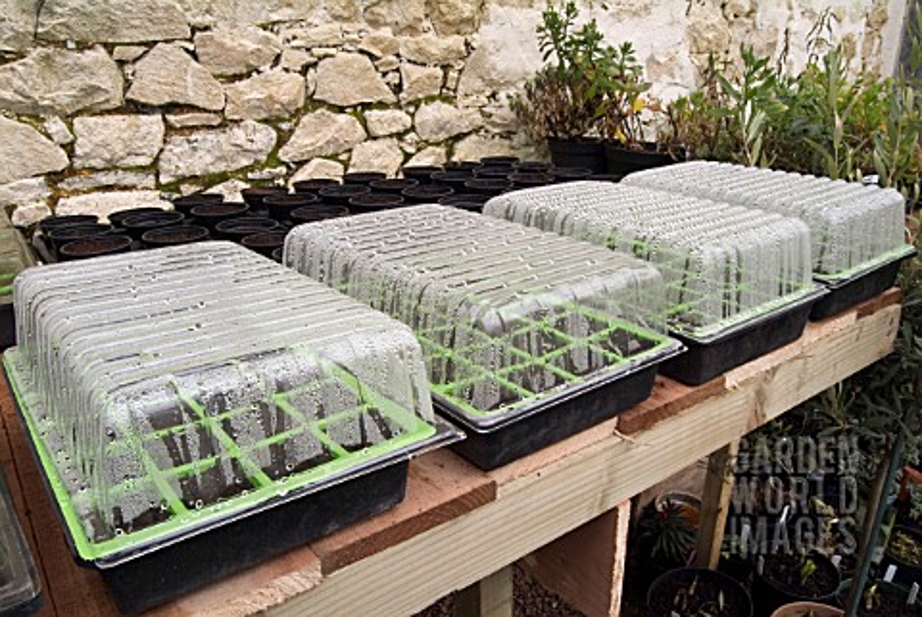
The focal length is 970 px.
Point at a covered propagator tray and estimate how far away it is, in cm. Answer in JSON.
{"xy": [500, 318], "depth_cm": 83.3}
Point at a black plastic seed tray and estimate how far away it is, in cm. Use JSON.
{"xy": [550, 419], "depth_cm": 84.8}
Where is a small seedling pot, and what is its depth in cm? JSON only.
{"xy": [794, 581], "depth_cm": 143.1}
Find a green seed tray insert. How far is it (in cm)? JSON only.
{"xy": [204, 393], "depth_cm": 71.8}
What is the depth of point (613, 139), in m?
1.89
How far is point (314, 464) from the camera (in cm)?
74.9
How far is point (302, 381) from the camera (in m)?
0.75
